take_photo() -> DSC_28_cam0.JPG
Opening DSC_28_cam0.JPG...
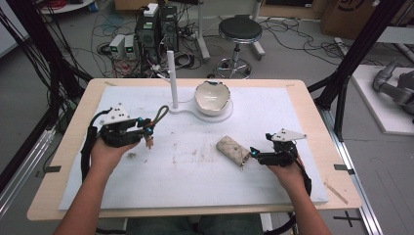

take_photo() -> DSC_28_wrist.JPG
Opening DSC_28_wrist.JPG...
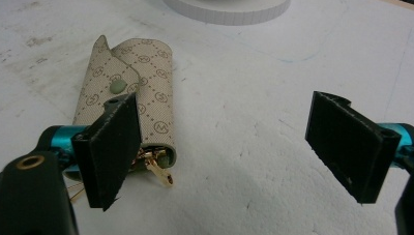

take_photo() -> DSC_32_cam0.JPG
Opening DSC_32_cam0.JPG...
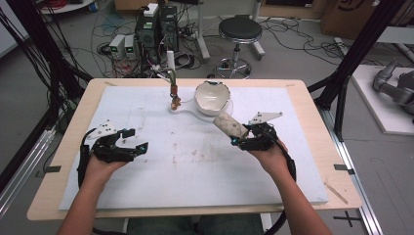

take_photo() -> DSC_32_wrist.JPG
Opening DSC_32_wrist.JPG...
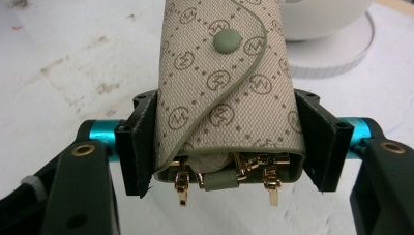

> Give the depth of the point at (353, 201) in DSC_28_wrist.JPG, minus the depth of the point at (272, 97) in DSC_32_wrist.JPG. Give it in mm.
45 mm
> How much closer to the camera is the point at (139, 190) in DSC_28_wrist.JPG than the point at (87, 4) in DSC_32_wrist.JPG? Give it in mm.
160 mm
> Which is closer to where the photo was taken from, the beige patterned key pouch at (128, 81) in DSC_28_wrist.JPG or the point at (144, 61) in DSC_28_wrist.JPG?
The beige patterned key pouch at (128, 81) in DSC_28_wrist.JPG
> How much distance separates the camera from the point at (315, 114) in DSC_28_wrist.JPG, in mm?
102 mm
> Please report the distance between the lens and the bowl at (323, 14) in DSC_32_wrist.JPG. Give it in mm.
176 mm
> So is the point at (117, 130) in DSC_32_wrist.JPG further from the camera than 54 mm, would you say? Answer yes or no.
Yes
